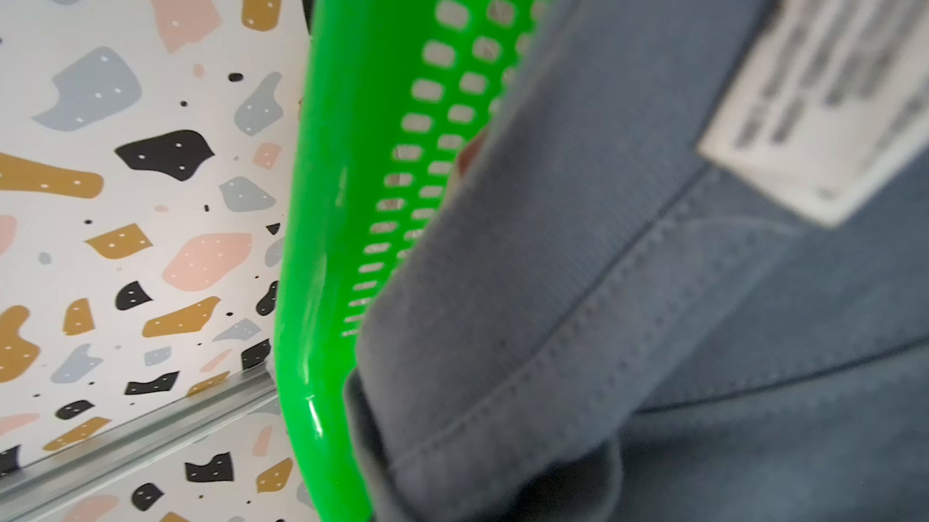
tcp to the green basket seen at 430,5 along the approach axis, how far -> 0.026m
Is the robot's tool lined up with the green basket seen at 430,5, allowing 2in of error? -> No
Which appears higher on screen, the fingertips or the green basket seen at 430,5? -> The green basket seen at 430,5
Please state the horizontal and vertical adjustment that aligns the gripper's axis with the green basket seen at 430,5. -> Left by 0.007m; up by 0.099m
